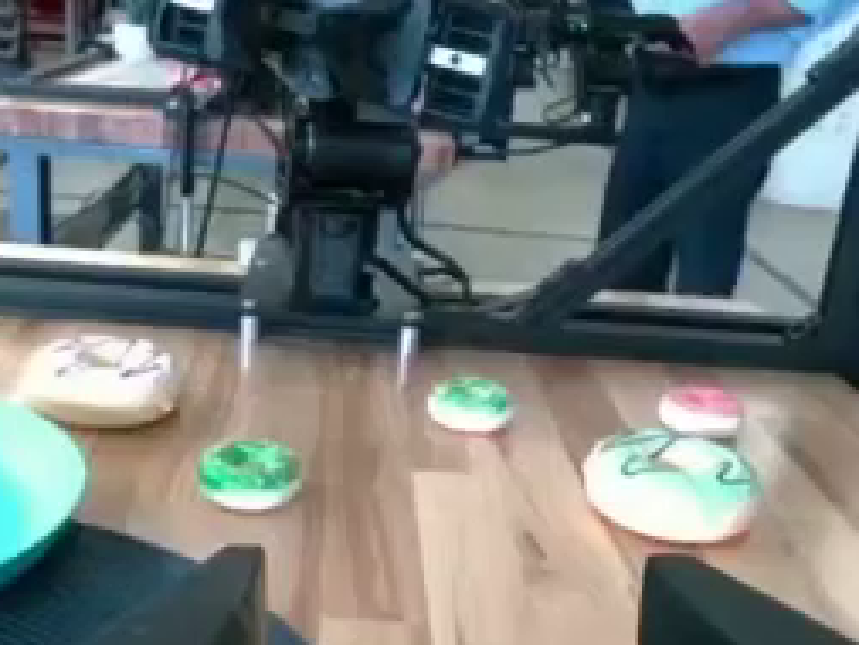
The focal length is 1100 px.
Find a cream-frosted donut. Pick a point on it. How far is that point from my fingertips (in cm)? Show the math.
Where the fingertips would meet: at (480, 612), depth ≈ 11.0 cm
Cream-frosted donut: at (677, 490), depth ≈ 53.8 cm
Forward = object depth - fingertip depth = 53.8 - 11.0 = 42.8 cm
Right of the fingertips ≈ 13.6 cm
Down from the fingertips ≈ 1.5 cm
Total distance = √(forward² + right² + down²) = √(42.8² + 13.6² + 1.5²) = 44.9 cm
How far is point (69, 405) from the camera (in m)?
0.618
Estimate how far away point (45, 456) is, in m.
0.505
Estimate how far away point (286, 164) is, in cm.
73.3
